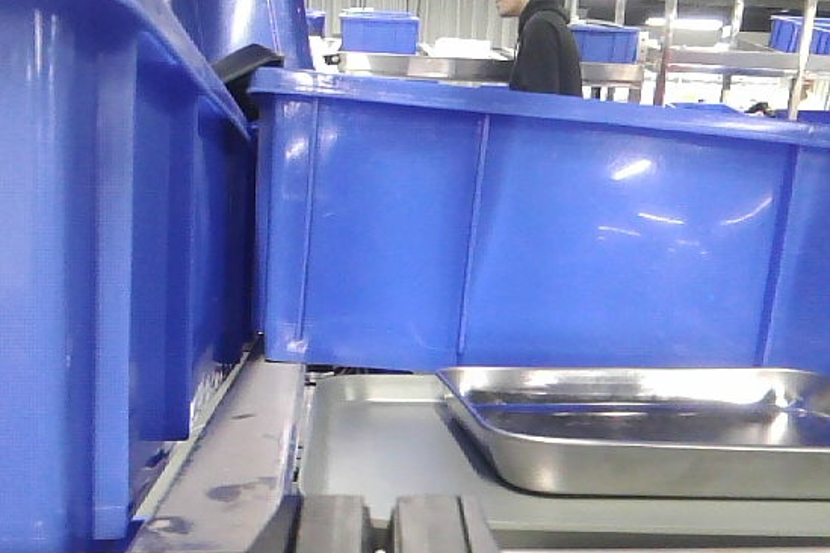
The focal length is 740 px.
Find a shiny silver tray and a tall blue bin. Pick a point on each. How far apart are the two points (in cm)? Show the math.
Shiny silver tray: at (573, 411), depth ~ 44.3 cm
Tall blue bin: at (449, 225), depth ~ 44.1 cm
Offset across the image ~ 13.2 cm
Depth offset = 44.3 - 44.1 = 0.2 cm
Straight-line distance = sqrt(offset across the image**2 + depth offset**2) = sqrt(13.2**2 + 0.2**2) = 13.2 cm
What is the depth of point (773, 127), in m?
0.46
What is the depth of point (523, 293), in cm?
45.6
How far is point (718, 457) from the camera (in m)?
0.30
